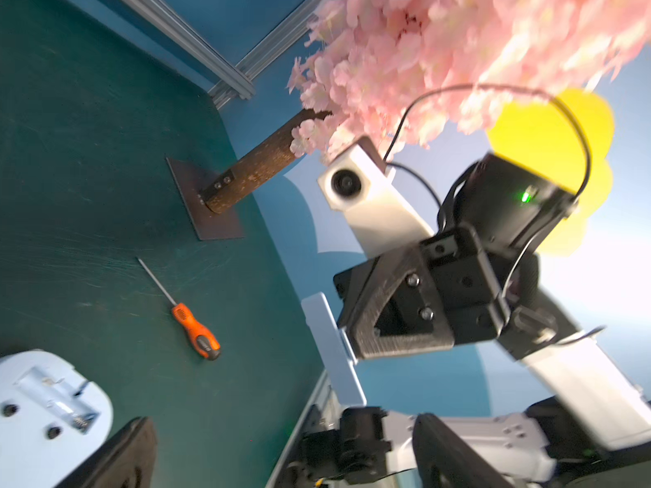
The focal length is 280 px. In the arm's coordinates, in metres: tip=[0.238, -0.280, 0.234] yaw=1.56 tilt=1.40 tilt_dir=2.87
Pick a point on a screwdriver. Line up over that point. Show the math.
Screwdriver: pixel (205, 343)
Where the gripper would land: (40, 480)
Error right in the picture ≈ 0.113 m
Error up in the picture ≈ 0.146 m
Picture right, in the arm's axes = (cos(yaw), sin(yaw)) = (cos(1.56), sin(1.56)) = (0.011, 1.000)
Picture up, in the arm's axes = (-sin(yaw), cos(yaw)) = (-1.000, 0.011)
Move = error right · picture right + error up · picture up = 0.113 · (0.011, 1.000) + 0.146 · (-1.000, 0.011) = (-0.145, 0.115) m
New position = tip + move = (0.238, -0.280) + (-0.145, 0.115) = (0.093, -0.165) m
Distance to move = √((-0.145)² + 0.115²) = 0.185 m
Already lined up (within 0.02 m)? 0.185 ≥ 0.02, so no
